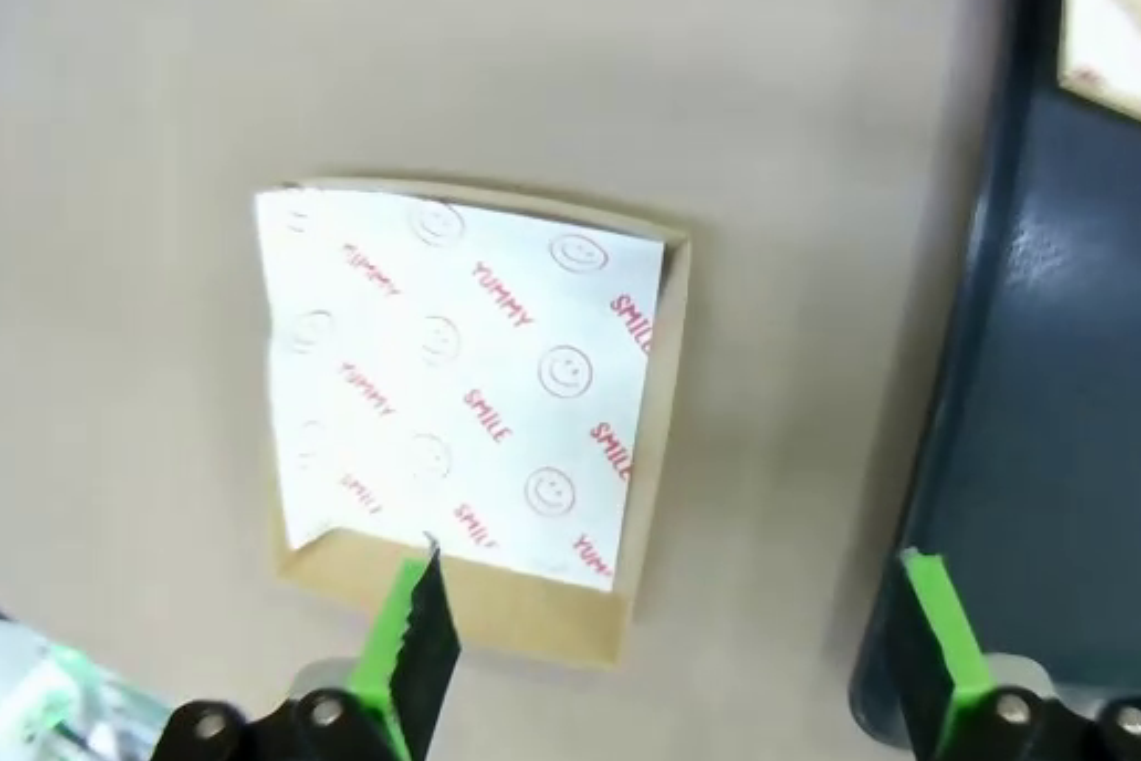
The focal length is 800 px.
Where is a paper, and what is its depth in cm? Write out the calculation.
Position in the image: (458, 348)
Edges: (271, 360), (636, 410)
Apparent size = sqrt((636 - 271)^2 + (410 - 360)^2) = 368 px
Real size: about 12.2 cm
Distance from the camera = focal length * real size / apparent size = 800 * 12.2 / 368 = 26.5 cm
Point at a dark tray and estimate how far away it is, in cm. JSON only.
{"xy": [1135, 490], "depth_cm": 23.9}
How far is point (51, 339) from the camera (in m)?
0.288
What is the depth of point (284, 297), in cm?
23.4
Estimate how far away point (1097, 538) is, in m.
0.245
